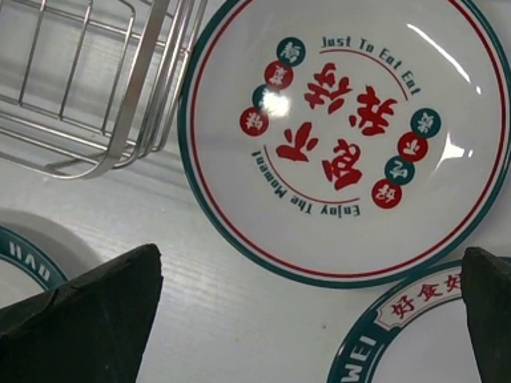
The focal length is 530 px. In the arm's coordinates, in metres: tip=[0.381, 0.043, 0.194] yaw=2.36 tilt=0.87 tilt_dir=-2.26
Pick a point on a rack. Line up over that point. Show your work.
Rack: at (51, 8)
Going straight down, the gripper lands at: (355, 219)
Offset right in the picture: about -0.202 m
Offset up in the picture: about 0.141 m
Picture right, in the arm's axes = (cos(yaw), sin(yaw)) = (cos(2.36), sin(2.36)) = (-0.710, 0.704)
Picture up, in the arm's axes = (-sin(yaw), cos(yaw)) = (-0.704, -0.710)
Move = offset right * picture right + offset up * picture up = -0.202 * (-0.710, 0.704) + 0.141 * (-0.704, -0.710) = (0.044, -0.242) m
New position = tip + move = (0.381, 0.043) + (0.044, -0.242) = (0.425, -0.199) m
Distance to move = sqrt(0.044^2 + (-0.242)^2) = 0.246 m
Lined up to begin with (within 0.02 m)? 0.246 >= 0.02, so no
